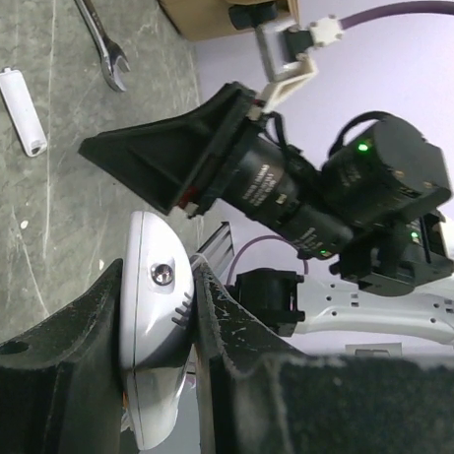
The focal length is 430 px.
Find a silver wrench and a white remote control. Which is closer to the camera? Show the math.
Silver wrench: pixel (112, 57), depth ≈ 43.7 cm
White remote control: pixel (11, 80), depth ≈ 30.0 cm
Depths: 30.0 < 43.7
Closer to the camera: white remote control
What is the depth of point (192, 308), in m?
0.111
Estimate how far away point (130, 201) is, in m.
0.463
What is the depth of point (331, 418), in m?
0.031
